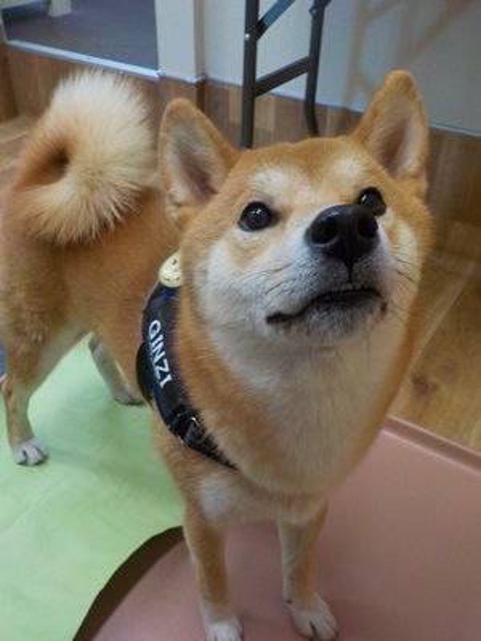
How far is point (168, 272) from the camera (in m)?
0.441
